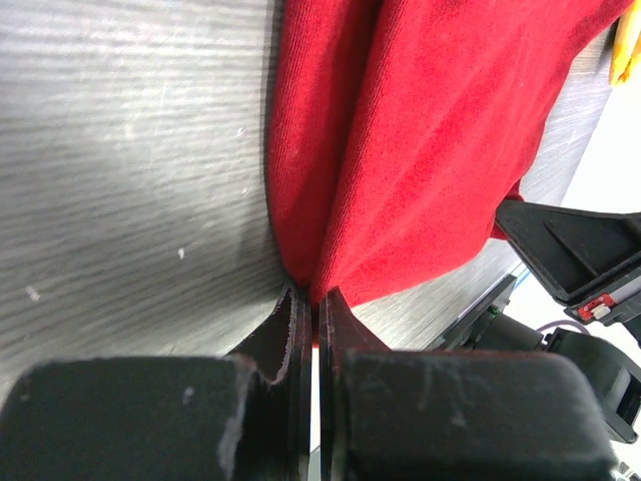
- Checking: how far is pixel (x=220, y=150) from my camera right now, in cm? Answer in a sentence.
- The range from the camera to pixel (x=220, y=150) is 10.3 centimetres.
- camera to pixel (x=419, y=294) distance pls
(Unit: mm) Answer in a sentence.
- The range from the camera to pixel (x=419, y=294) is 268 millimetres.
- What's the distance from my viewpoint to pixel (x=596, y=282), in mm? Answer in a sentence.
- The distance between the lens and pixel (x=596, y=282) is 240 millimetres.
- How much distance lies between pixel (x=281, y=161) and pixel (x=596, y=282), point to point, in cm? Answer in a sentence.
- From pixel (x=281, y=161) to pixel (x=596, y=282) it is 22.5 centimetres.
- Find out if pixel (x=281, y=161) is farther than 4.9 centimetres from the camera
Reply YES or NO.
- YES
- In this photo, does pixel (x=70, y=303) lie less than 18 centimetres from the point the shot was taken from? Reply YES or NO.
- YES
